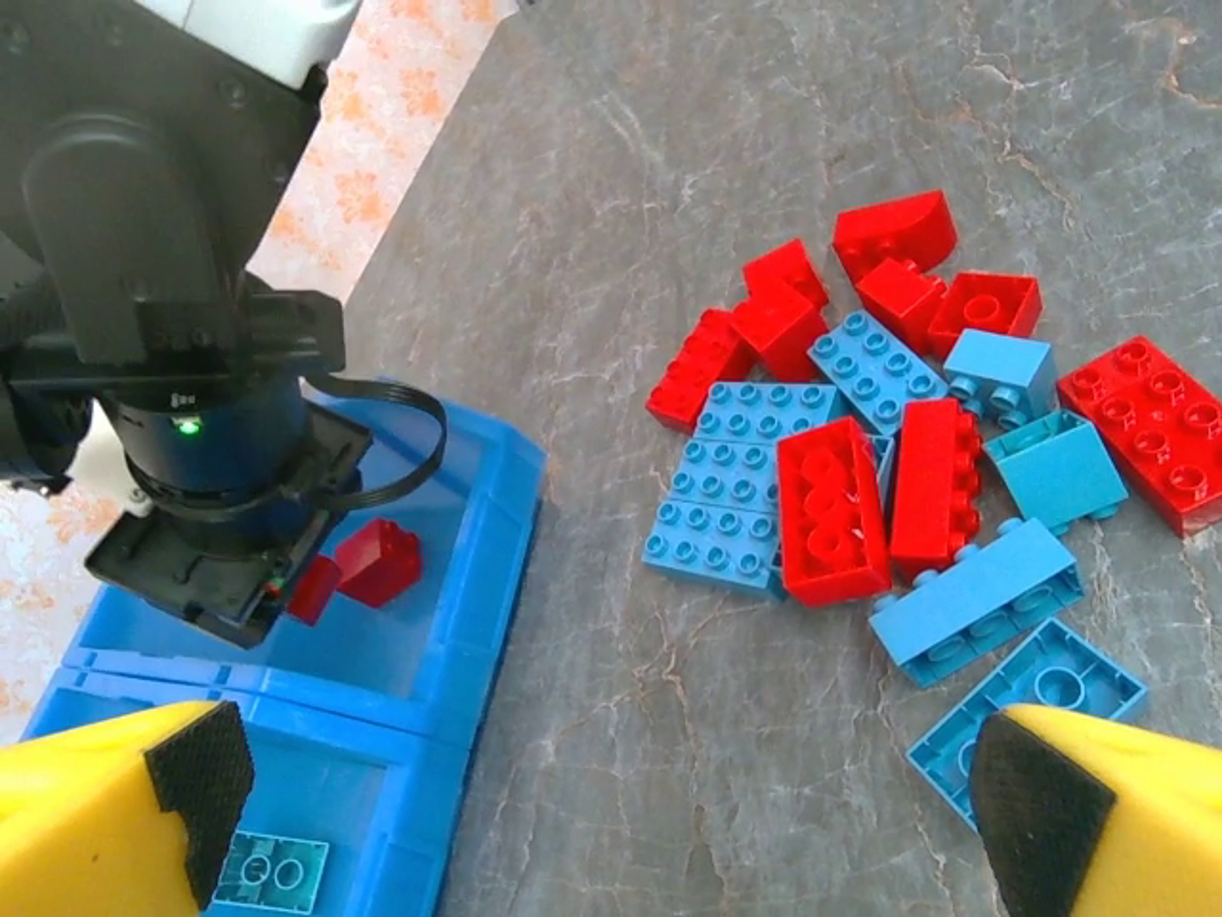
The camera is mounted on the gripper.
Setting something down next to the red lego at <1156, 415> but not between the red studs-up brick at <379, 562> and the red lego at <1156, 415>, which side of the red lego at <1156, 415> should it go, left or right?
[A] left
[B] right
B
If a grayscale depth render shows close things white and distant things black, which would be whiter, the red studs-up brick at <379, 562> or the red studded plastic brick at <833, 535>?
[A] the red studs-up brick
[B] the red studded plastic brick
B
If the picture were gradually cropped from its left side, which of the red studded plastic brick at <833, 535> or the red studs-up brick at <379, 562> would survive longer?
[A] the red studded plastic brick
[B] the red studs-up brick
A
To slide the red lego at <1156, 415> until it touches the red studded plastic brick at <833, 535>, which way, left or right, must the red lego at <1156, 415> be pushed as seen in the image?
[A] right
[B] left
B
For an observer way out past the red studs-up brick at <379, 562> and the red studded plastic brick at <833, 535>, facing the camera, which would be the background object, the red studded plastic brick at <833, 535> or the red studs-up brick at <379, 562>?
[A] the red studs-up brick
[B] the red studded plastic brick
B
